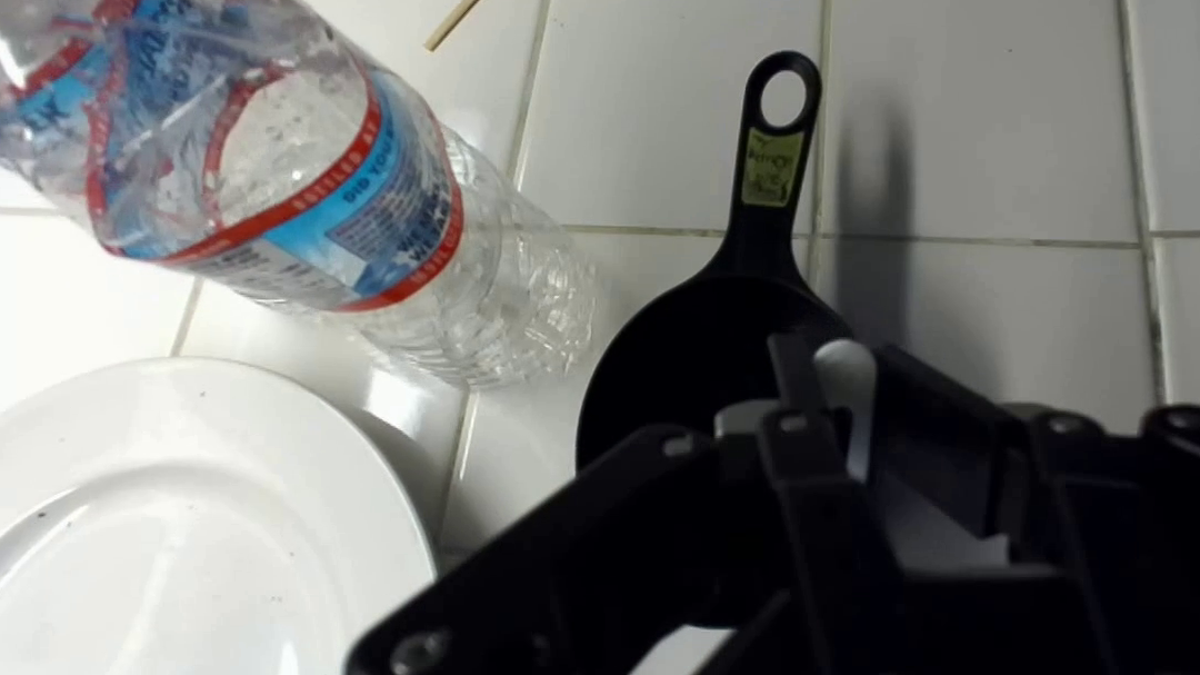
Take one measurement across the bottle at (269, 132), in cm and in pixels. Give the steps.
True size: about 5.1 cm
Endpoints: (168, 266), (342, 38)
Size in the image = sqrt((342 - 168)^2 + (266 - 38)^2) = 287 px
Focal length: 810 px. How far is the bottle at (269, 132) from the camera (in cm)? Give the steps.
Distance from the camera = focal length * true size / size in the image = 810 * 5.1 / 287 = 14.4 cm
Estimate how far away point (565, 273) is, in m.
0.27
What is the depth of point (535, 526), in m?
0.10
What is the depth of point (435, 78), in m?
0.32
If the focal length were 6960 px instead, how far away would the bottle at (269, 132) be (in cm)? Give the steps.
Distance from the camera = focal length * true size / size in the image = 6960 * 5.1 / 287 = 123.7 cm
